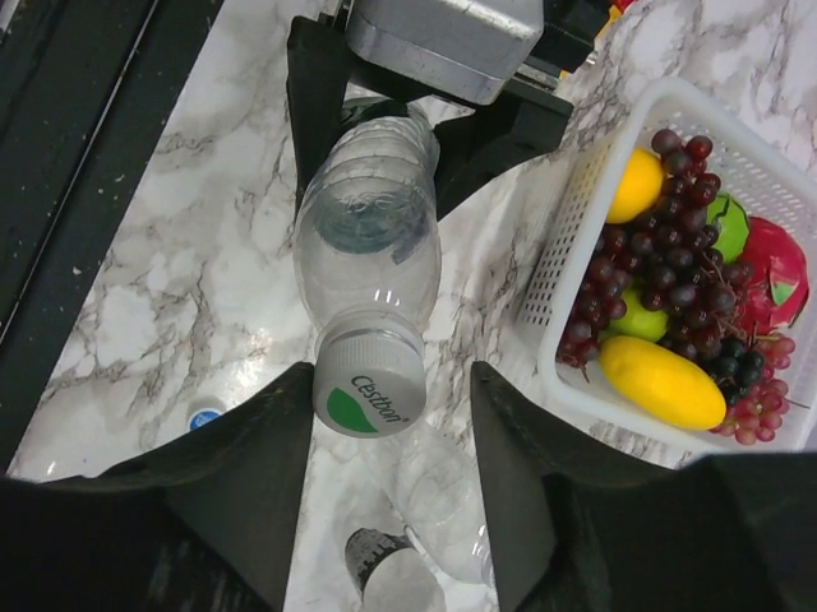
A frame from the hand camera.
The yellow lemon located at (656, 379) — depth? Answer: 41.0 cm
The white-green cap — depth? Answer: 13.1 cm
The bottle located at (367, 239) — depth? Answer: 16.3 cm
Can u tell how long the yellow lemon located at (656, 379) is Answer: 11.8 cm
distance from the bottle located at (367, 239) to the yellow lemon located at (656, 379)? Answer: 33.8 cm
